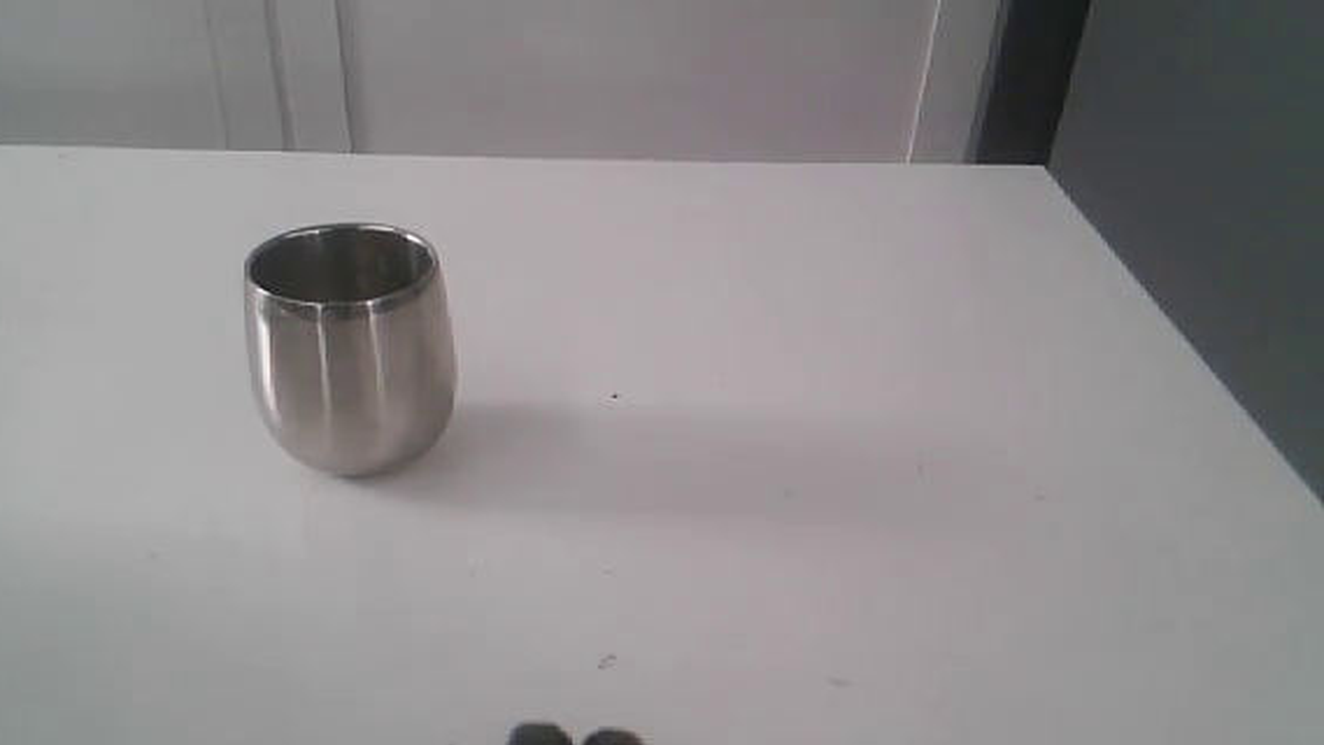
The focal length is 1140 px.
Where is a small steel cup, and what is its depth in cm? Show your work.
Position in the image: (385, 371)
Edges: (335, 224), (366, 473)
Size in pixels = sqrt((366 - 335)^2 + (473 - 224)^2) = 251 px
Physical size ≈ 9.7 cm
Distance from the camera = focal length * physical size / size in pixels = 1140 * 9.7 / 251 = 44.1 cm
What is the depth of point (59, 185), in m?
0.670
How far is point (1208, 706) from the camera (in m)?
0.346
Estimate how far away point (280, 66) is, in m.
1.111
